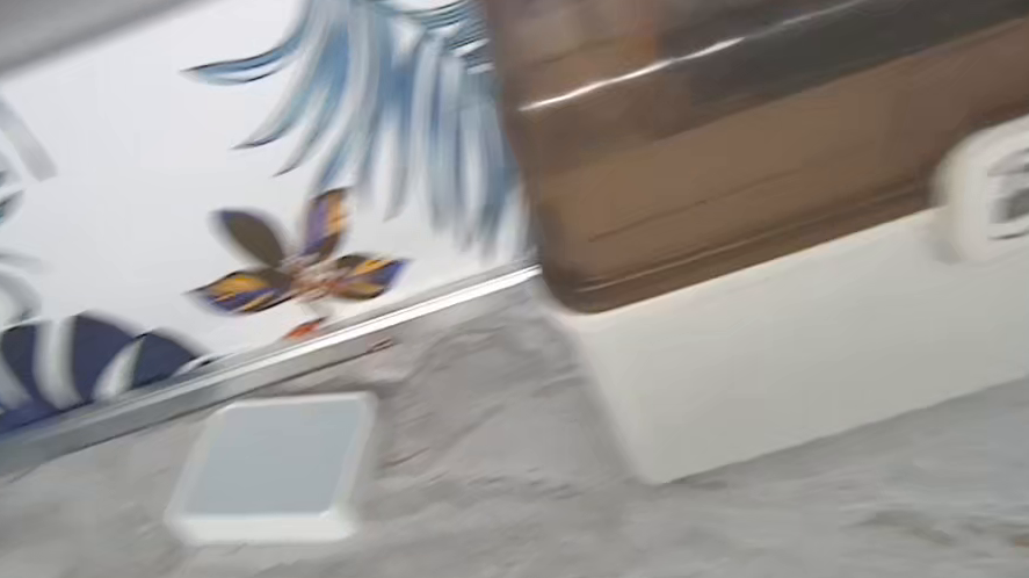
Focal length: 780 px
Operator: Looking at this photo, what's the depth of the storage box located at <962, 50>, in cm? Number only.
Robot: 24.7
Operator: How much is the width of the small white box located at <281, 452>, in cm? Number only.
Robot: 7.5
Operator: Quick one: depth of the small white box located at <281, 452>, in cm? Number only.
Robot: 42.3
